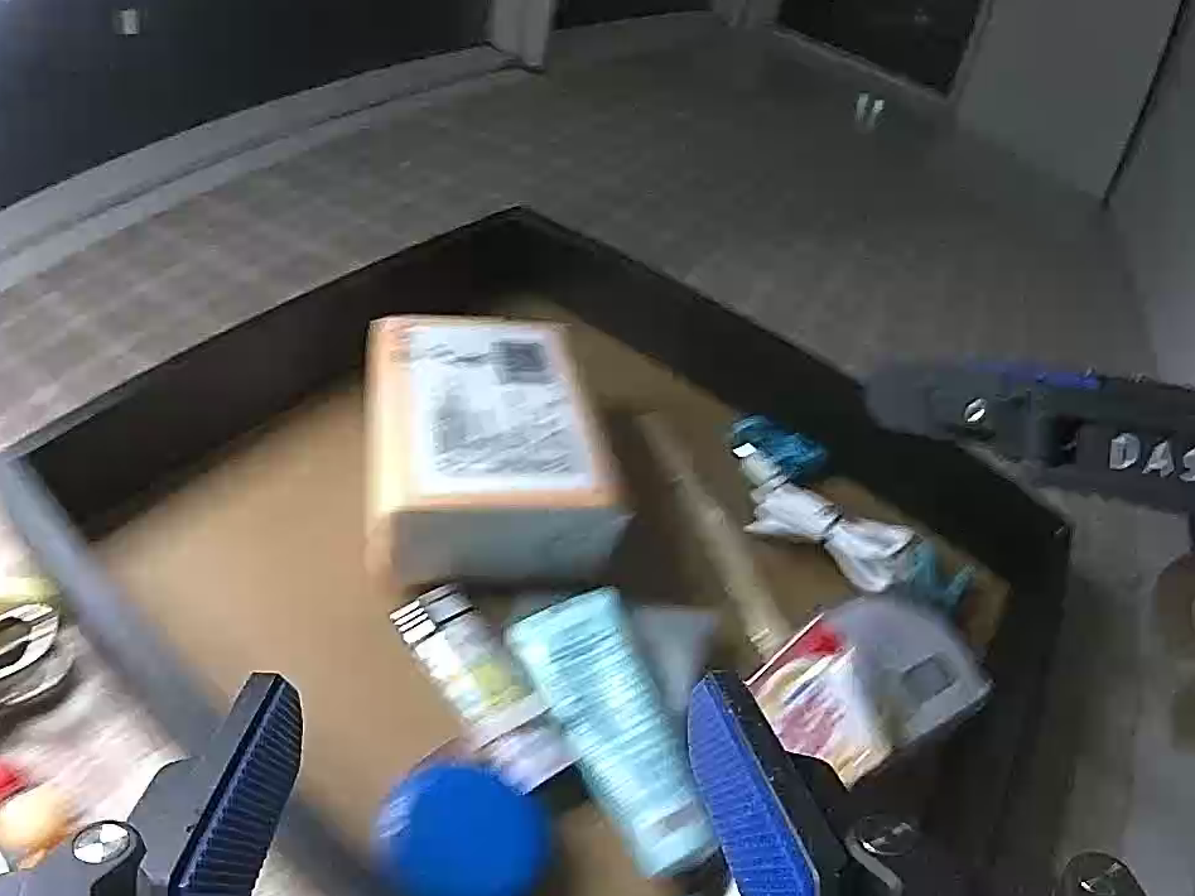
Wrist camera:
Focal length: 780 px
Operator: the box at (494, 471) how wide
Measure in m. Number only.
Robot: 0.087
Operator: How far from the camera would you say the box at (494, 471) is in m? Number only.
Robot: 0.267
